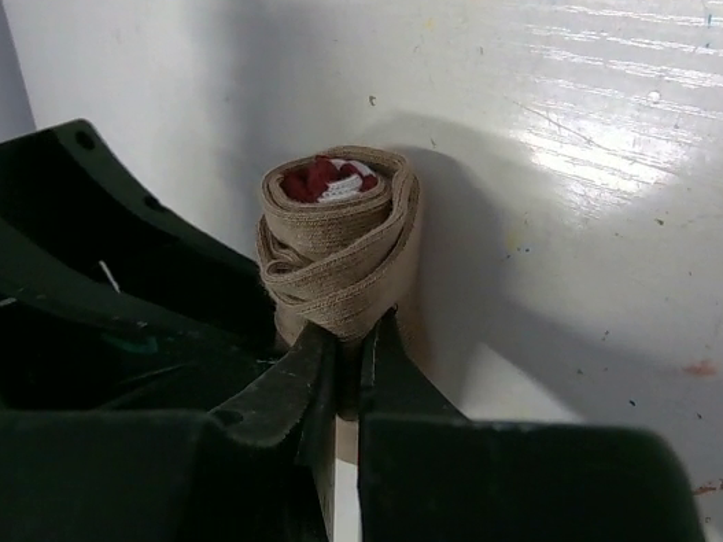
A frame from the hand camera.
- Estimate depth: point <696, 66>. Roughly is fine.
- about 9 centimetres
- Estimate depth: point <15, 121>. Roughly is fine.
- about 56 centimetres
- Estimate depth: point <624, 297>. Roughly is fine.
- about 11 centimetres
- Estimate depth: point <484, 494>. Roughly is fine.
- about 3 centimetres
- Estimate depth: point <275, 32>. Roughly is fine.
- about 18 centimetres
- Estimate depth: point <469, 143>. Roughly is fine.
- about 13 centimetres
